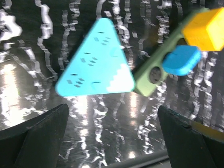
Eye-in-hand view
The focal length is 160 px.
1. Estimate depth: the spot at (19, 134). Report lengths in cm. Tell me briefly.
About 7.5 centimetres from the camera.
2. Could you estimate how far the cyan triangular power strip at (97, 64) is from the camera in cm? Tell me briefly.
Somewhere near 26.7 centimetres.
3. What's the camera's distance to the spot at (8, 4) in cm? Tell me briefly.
Maybe 23.8 centimetres.
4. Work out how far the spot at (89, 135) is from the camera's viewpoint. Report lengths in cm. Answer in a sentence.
That's 32.5 centimetres.
